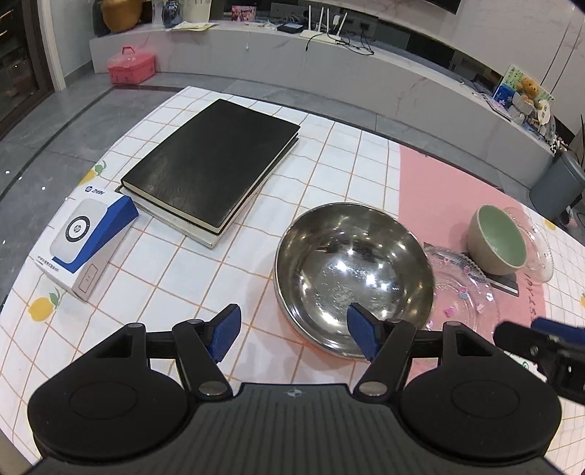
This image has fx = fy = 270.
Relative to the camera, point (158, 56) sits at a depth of 124.7 cm.
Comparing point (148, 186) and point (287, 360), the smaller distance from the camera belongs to point (287, 360).
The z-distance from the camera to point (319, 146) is 39.2 cm.
